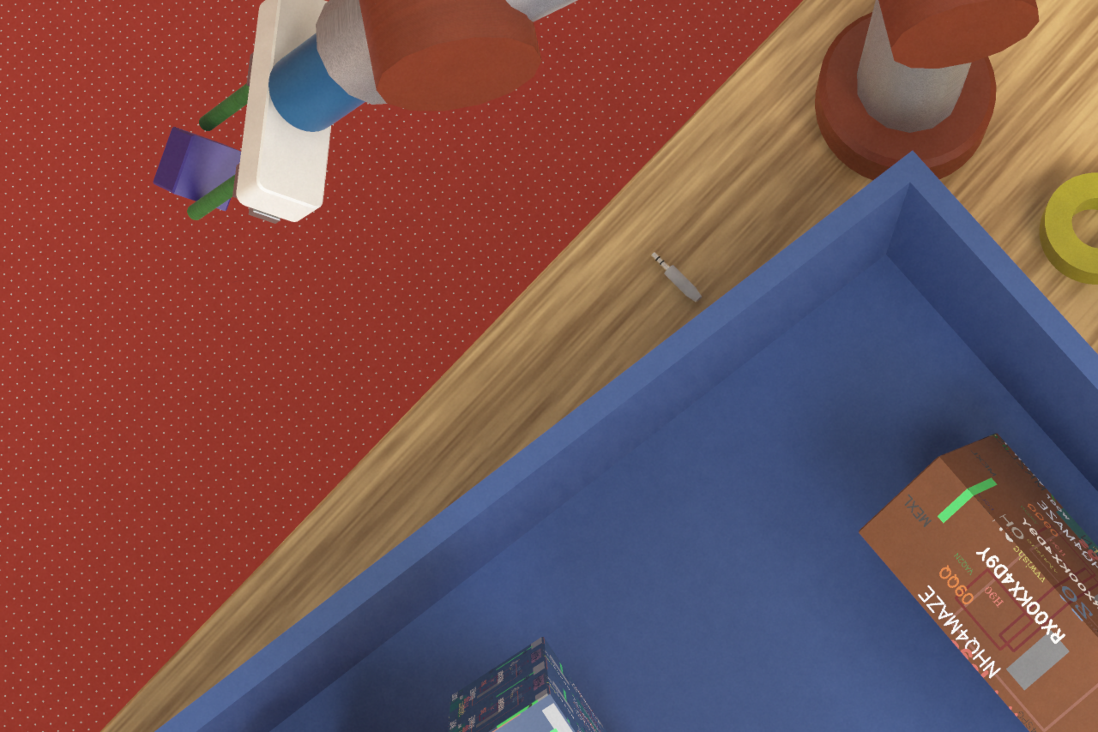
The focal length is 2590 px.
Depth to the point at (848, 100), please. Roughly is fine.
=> The point at (848, 100) sits about 5 ft away.
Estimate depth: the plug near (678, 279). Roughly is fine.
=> 5 ft or so.
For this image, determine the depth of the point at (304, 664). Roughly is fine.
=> Close to 5 ft.
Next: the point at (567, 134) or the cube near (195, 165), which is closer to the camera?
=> The cube near (195, 165), I think.
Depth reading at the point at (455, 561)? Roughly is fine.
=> Around 5 ft.
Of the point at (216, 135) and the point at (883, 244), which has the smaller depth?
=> It's the point at (883, 244).
